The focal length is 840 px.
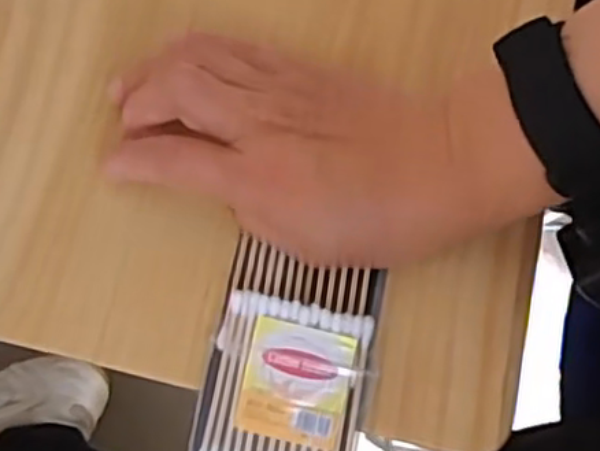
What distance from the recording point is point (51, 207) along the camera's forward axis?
333 millimetres

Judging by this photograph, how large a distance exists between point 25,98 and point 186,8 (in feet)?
0.26

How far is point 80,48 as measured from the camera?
351mm

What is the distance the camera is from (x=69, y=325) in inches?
12.84

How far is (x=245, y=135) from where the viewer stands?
31.2 cm

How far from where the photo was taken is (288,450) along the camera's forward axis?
325 mm

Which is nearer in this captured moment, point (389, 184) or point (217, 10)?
point (389, 184)

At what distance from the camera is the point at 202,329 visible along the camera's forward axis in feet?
1.10

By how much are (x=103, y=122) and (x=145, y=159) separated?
36 mm

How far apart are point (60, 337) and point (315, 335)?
100 millimetres

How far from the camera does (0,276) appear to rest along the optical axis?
32.8 centimetres

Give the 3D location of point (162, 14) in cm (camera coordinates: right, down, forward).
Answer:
(-5.9, -9.1, 35.4)

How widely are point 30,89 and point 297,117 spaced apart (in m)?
0.12

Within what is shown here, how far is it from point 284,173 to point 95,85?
96mm

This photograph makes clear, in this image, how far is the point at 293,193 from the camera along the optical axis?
307 millimetres

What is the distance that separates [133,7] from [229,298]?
0.13 meters

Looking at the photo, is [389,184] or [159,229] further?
[159,229]

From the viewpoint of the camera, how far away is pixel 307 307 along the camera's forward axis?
0.33 metres

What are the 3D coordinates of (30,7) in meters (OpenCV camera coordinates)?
(-0.119, -0.097, 0.360)

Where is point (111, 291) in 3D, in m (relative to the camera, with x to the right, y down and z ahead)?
(-0.075, 0.026, 0.331)
